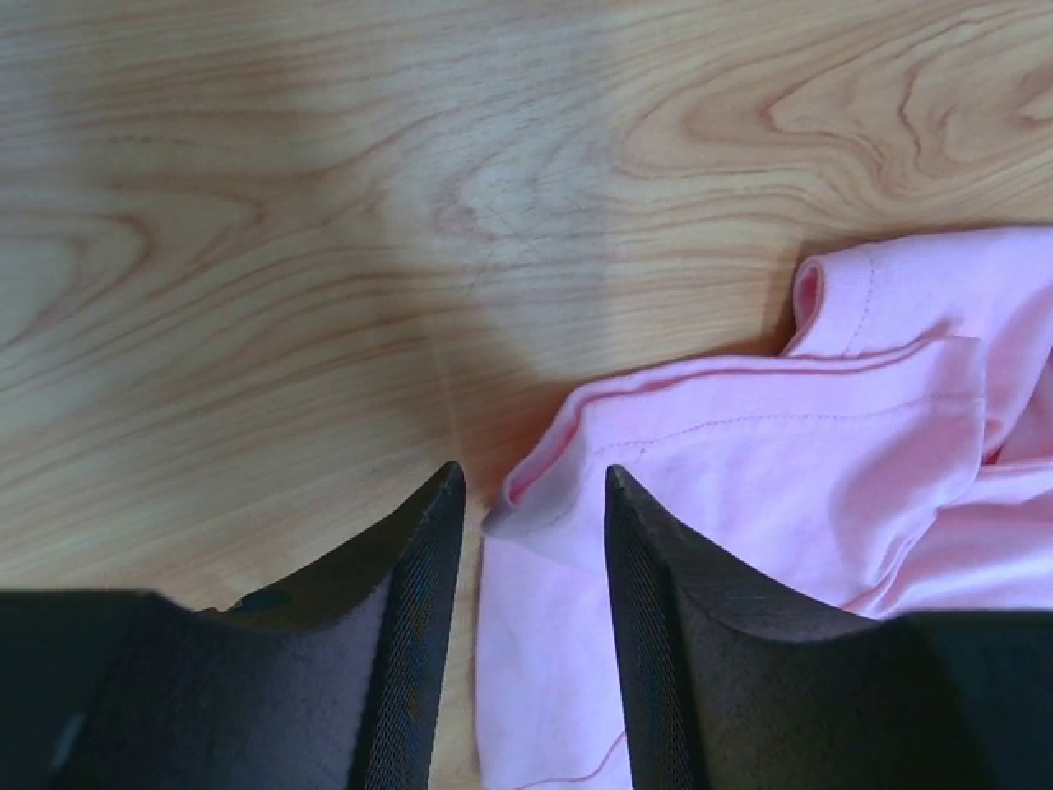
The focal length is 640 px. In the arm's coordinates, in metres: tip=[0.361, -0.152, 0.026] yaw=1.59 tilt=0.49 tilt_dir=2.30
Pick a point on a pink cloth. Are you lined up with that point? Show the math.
Pink cloth: pixel (872, 464)
Spot straight below the gripper: (508, 449)
Gap right in the image ≈ 0.118 m
Gap up in the image ≈ -0.029 m
Image right, in the arm's axes = (cos(yaw), sin(yaw)) = (cos(1.59), sin(1.59)) = (-0.019, 1.000)
Image up, in the arm's axes = (-sin(yaw), cos(yaw)) = (-1.000, -0.019)
Move = gap right × image right + gap up × image up = 0.118 × (-0.019, 1.000) + (-0.029) × (-1.000, -0.019) = (0.027, 0.119) m
Target = tip + move = (0.361, -0.152) + (0.027, 0.119) = (0.388, -0.033) m
Distance to move = √(0.027² + 0.119²) = 0.122 m
Lined up (within 0.02 m)? 0.122 ≥ 0.02, so no
